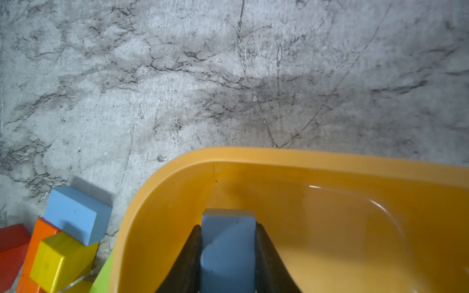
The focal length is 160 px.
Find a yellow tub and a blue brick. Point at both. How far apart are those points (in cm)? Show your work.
Yellow tub: at (365, 221), depth: about 10.2 cm
Blue brick: at (75, 213), depth: about 15.0 cm
Difference across the image: about 22.6 cm
Depth difference = 15.0 - 10.2 = 4.8 cm
Distance = sqrt(difference across the image^2 + depth difference^2) = sqrt(22.6^2 + 4.8^2) = 23.1 cm
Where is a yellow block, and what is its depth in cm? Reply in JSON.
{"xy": [85, 284], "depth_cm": 15.4}
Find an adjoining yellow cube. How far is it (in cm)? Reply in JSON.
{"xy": [64, 259], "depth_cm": 13.3}
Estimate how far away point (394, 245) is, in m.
0.097
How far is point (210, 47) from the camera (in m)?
0.148
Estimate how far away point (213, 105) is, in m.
0.141
